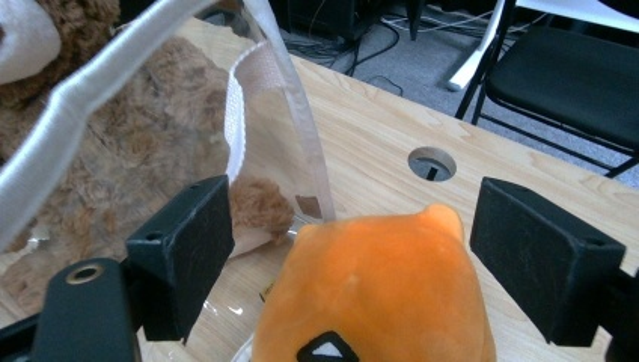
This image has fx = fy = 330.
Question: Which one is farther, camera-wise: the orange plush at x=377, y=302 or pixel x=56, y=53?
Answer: pixel x=56, y=53

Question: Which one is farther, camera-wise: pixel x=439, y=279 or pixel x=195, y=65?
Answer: pixel x=195, y=65

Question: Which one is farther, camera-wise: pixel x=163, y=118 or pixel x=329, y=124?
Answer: pixel x=329, y=124

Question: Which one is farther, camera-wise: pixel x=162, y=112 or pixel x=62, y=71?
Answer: pixel x=162, y=112

